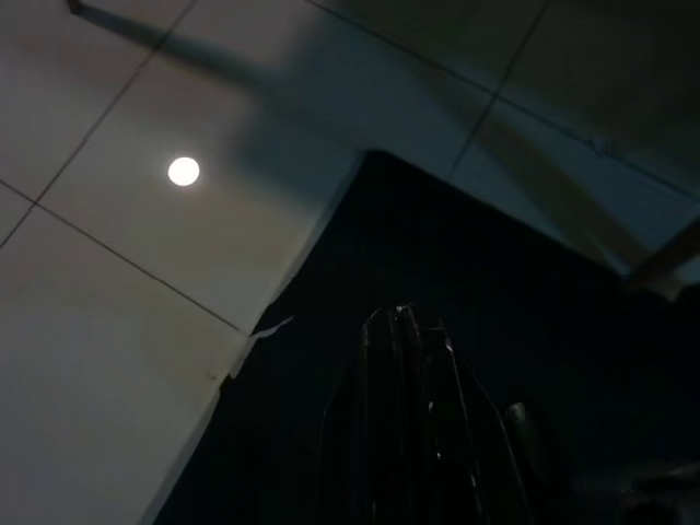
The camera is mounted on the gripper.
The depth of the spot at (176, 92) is 31.5 inches.
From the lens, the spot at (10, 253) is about 28.5 inches away.
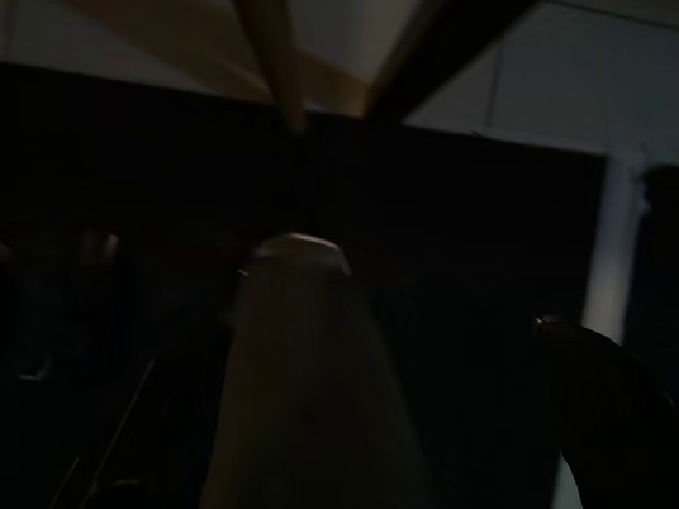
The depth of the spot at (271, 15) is 14.9 inches.
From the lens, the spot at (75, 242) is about 24.2 inches away.
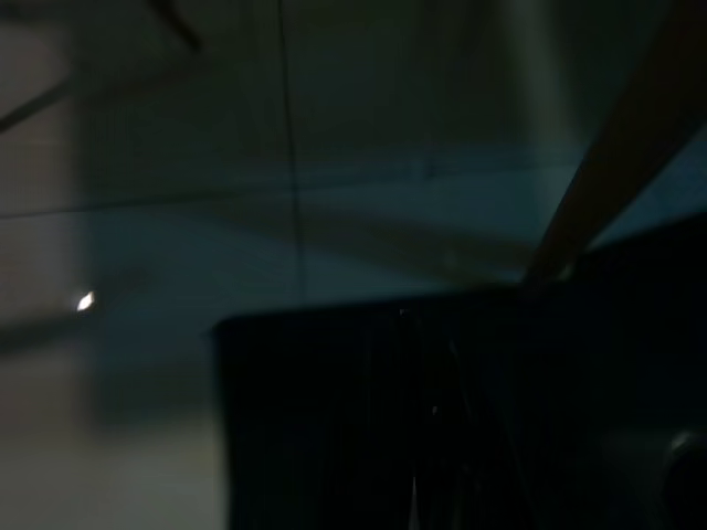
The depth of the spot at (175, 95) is 30.8 inches.
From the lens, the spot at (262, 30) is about 31.1 inches away.
